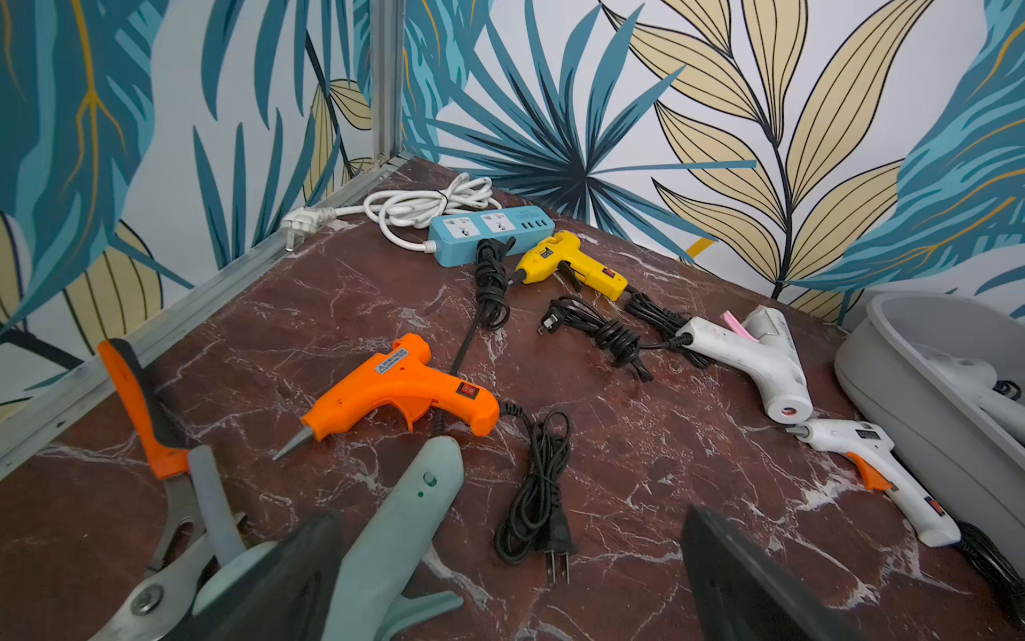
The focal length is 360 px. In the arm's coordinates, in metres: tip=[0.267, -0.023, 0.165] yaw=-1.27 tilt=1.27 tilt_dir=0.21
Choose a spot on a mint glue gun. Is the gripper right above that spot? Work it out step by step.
Mint glue gun: at (409, 516)
Going straight down, the gripper lands at: (434, 613)
Offset right in the picture ≈ -0.022 m
Offset up in the picture ≈ 0.040 m
Picture right, in the arm's axes = (cos(yaw), sin(yaw)) = (cos(-1.27), sin(-1.27)) = (0.296, -0.955)
Picture up, in the arm's axes = (-sin(yaw), cos(yaw)) = (0.955, 0.296)
Move = offset right × picture right + offset up × picture up = -0.022 × (0.296, -0.955) + 0.040 × (0.955, 0.296) = (0.032, 0.033) m
Target = tip + move = (0.267, -0.023) + (0.032, 0.033) = (0.299, 0.010) m
Length of the move = √(0.032² + 0.033²) = 0.046 m
Lined up (within 0.02 m)? 0.046 ≥ 0.02, so no
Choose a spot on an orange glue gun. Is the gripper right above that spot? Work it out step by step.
Orange glue gun: at (399, 388)
Going straight down, the gripper lands at: (434, 613)
Offset right in the picture ≈ -0.045 m
Offset up in the picture ≈ 0.123 m
Picture right, in the arm's axes = (cos(yaw), sin(yaw)) = (cos(-1.27), sin(-1.27)) = (0.296, -0.955)
Picture up, in the arm's axes = (-sin(yaw), cos(yaw)) = (0.955, 0.296)
Move = offset right × picture right + offset up × picture up = -0.045 × (0.296, -0.955) + 0.123 × (0.955, 0.296) = (0.104, 0.079) m
Target = tip + move = (0.267, -0.023) + (0.104, 0.079) = (0.371, 0.056) m
Length of the move = √(0.104² + 0.079²) = 0.131 m
Lined up (within 0.02 m)? 0.131 ≥ 0.02, so no
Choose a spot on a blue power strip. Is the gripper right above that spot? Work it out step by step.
Blue power strip: at (495, 228)
Going straight down, the gripper lands at: (434, 613)
Offset right in the picture ≈ 0.019 m
Offset up in the picture ≈ 0.342 m
Picture right, in the arm's axes = (cos(yaw), sin(yaw)) = (cos(-1.27), sin(-1.27)) = (0.296, -0.955)
Picture up, in the arm's axes = (-sin(yaw), cos(yaw)) = (0.955, 0.296)
Move = offset right × picture right + offset up × picture up = 0.019 × (0.296, -0.955) + 0.342 × (0.955, 0.296) = (0.332, 0.083) m
Target = tip + move = (0.267, -0.023) + (0.332, 0.083) = (0.599, 0.060) m
Length of the move = √(0.332² + 0.083²) = 0.342 m
Lined up (within 0.02 m)? 0.342 ≥ 0.02, so no
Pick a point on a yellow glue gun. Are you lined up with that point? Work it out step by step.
Yellow glue gun: at (572, 265)
Going straight down, the gripper lands at: (434, 613)
Offset right in the picture ≈ 0.119 m
Offset up in the picture ≈ 0.320 m
Picture right, in the arm's axes = (cos(yaw), sin(yaw)) = (cos(-1.27), sin(-1.27)) = (0.296, -0.955)
Picture up, in the arm's axes = (-sin(yaw), cos(yaw)) = (0.955, 0.296)
Move = offset right × picture right + offset up × picture up = 0.119 × (0.296, -0.955) + 0.320 × (0.955, 0.296) = (0.341, -0.019) m
Target = tip + move = (0.267, -0.023) + (0.341, -0.019) = (0.608, -0.042) m
Length of the move = √(0.341² + (-0.019)²) = 0.342 m
Lined up (within 0.02 m)? 0.342 ≥ 0.02, so no
